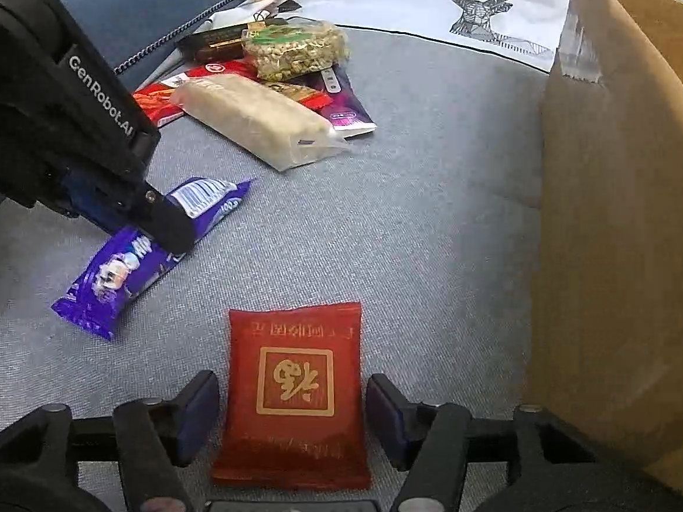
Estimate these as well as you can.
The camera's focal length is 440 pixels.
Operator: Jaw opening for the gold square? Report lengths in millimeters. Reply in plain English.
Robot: 25 mm, roughly.
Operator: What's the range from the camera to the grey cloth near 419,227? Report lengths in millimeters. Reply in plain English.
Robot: Somewhere near 225 mm.
